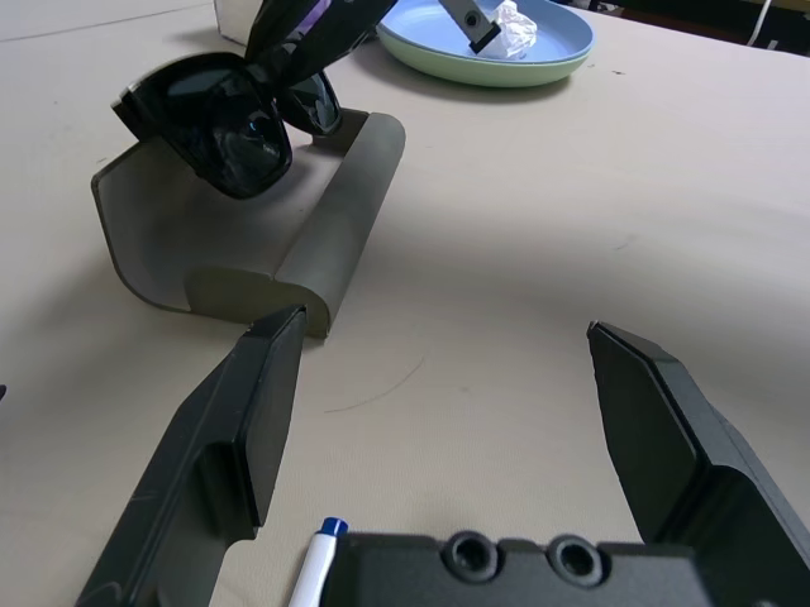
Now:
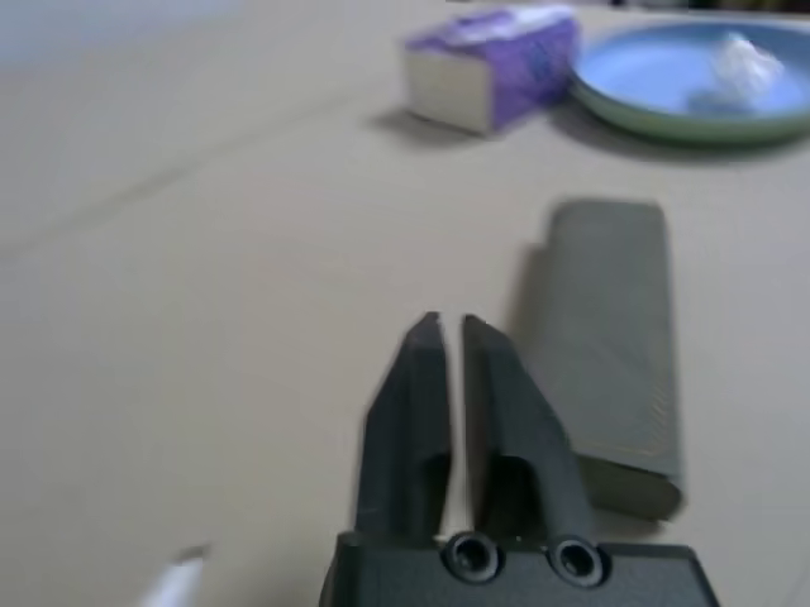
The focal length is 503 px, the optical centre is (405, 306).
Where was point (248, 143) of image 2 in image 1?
[33, 37]
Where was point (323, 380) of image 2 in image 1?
[62, 242]
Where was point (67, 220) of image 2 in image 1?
out of view
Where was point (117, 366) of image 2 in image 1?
out of view
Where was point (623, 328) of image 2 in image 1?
[332, 198]
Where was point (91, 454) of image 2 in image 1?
out of view
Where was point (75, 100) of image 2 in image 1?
out of view
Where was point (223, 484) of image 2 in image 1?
out of view
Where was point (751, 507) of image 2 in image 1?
[405, 331]
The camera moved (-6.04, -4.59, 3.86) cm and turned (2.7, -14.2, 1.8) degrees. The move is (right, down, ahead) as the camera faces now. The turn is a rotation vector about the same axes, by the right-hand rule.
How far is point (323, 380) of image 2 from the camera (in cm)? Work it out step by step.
In image 1: (62, 242)
Lens distortion: small
Without the rotation = (62, 242) rotated by (-2.7, 14.2, -1.8) degrees = (221, 280)
Disparity in x = 221 - 323 = -102 px
Pixels from centre = 221 - 405 = -184 px
Depth = (focal length × move right - pixels from centre × move ahead) / disparity = (503 × (-6.04) - (-184) × 3.86) / (-102) = (-3038.12 - (-710.24)) / (-102) = -2327.88 / (-102) = 22.8 cm
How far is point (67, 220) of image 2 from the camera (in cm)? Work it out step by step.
In image 1: out of view, so can't triangulate
Depth ≈ 34.9 cm
